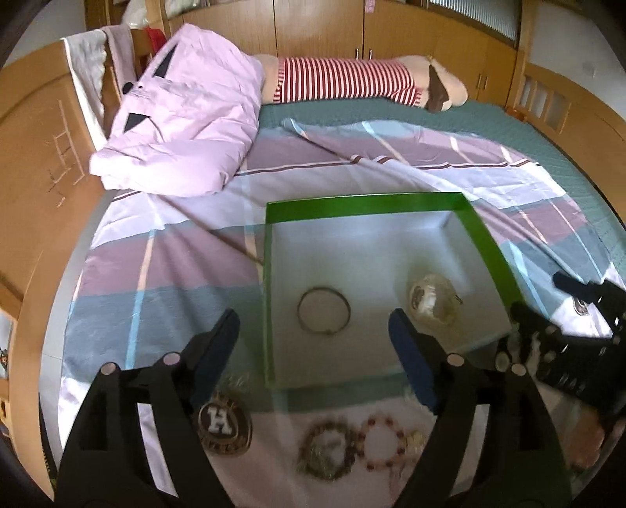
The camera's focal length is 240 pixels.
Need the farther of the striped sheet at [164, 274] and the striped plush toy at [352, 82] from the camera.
My answer is the striped plush toy.
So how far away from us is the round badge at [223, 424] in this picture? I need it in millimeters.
Depth: 187 mm.
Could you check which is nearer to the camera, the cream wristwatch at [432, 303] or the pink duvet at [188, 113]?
The cream wristwatch is nearer.
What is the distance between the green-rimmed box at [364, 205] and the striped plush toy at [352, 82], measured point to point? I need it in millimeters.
Close to 683 mm.
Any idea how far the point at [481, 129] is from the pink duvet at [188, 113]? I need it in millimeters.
Approximately 944 mm.
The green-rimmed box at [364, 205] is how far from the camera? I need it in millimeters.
It's roughly 299 mm from the lens.
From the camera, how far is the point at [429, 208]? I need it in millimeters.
Close to 313 mm.
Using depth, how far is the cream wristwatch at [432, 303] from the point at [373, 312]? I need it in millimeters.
~71 mm
